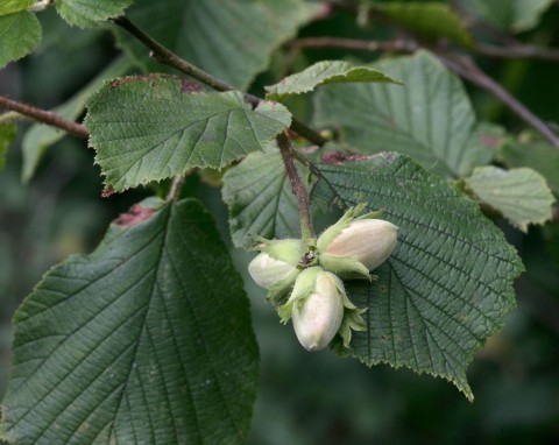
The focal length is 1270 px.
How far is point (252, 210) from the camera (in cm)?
33.4
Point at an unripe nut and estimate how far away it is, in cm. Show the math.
Location: (319, 313)
Edges: (308, 348), (332, 274)
Apparent size = √((332 - 308)² + (348 - 274)²) = 78 px
Physical size ≈ 1.7 cm
Depth = focal length · physical size / apparent size = 1270 · 1.7 / 78 = 27.7 cm
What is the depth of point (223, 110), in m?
0.311
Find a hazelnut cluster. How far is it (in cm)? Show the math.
Location: (324, 275)
Edges: (281, 317), (384, 220)
Apparent size = √((384 - 281)² + (317 - 220)²) = 141 px
Physical size ≈ 3.2 cm
Depth = focal length · physical size / apparent size = 1270 · 3.2 / 141 = 28.8 cm
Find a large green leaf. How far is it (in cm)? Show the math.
Location: (424, 268)
Edges: (382, 154), (471, 398)
Apparent size = √((471 - 382)² + (398 - 154)²) = 260 px
Physical size ≈ 6.4 cm
Depth = focal length · physical size / apparent size = 1270 · 6.4 / 260 = 31.3 cm
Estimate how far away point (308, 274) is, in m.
0.286
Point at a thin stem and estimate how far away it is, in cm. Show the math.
Location: (204, 75)
Edges: (113, 21), (325, 142)
Apparent size = √((325 - 113)² + (142 - 21)²) = 244 px
Physical size ≈ 6.1 cm
Depth = focal length · physical size / apparent size = 1270 · 6.1 / 244 = 31.8 cm
